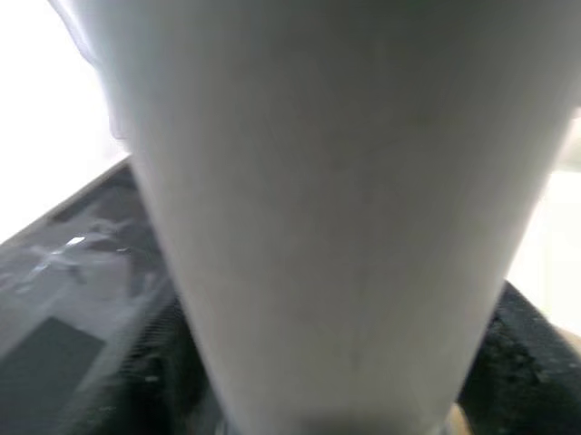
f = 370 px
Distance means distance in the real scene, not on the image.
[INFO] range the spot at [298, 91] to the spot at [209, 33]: 1 cm.
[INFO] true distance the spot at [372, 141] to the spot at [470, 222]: 2 cm.
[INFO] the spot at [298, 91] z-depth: 4 cm.
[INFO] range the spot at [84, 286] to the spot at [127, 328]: 16 cm.
